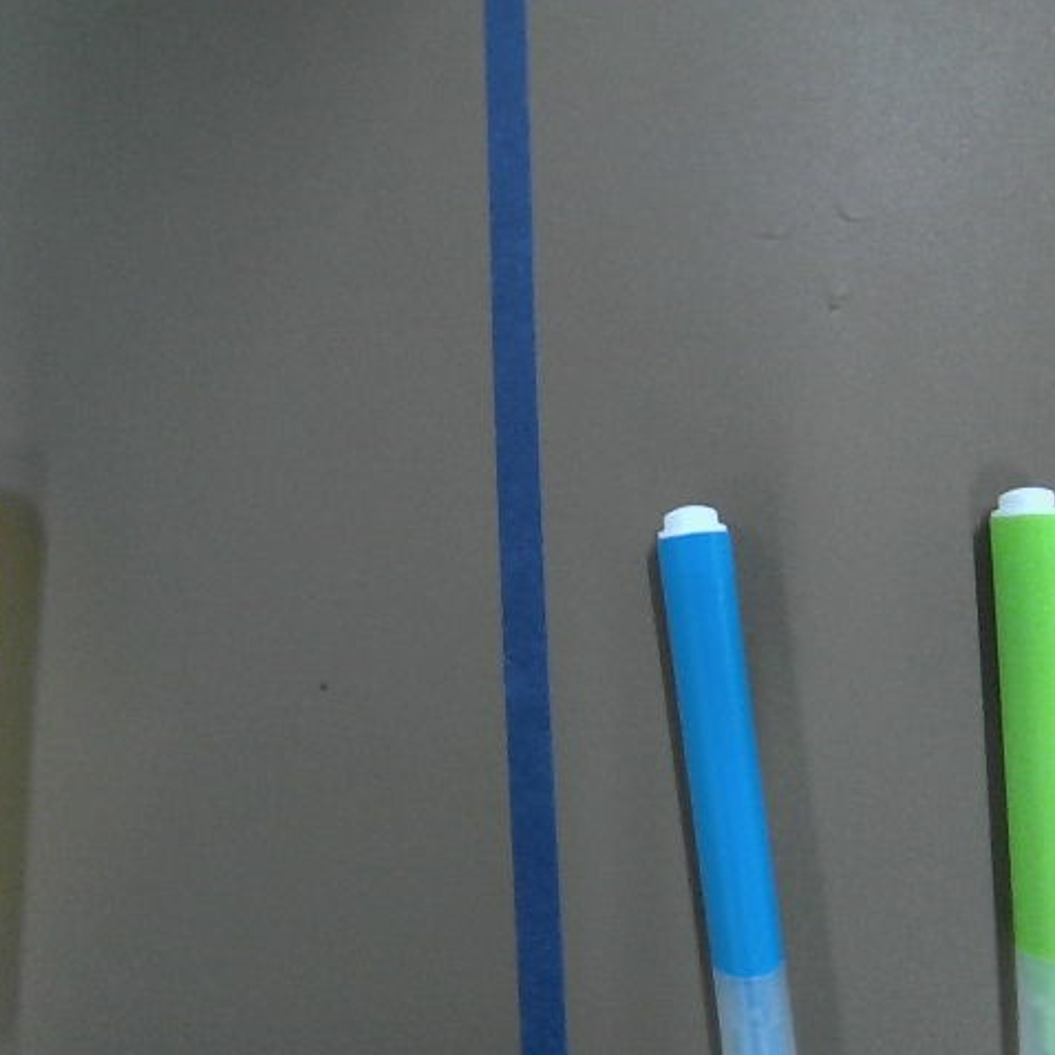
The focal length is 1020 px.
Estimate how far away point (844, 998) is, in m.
0.221
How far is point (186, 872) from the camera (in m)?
0.229
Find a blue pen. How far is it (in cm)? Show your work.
Position in the image: (696, 548)
Opposite edges: (690, 786), (760, 777)
Size in pixels = sqrt((760 - 690)^2 + (786 - 777)^2) = 71 px
True size: about 1.5 cm
Distance from the camera = focal length * true size / size in pixels = 1020 * 1.5 / 71 = 21.5 cm
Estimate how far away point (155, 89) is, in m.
0.247
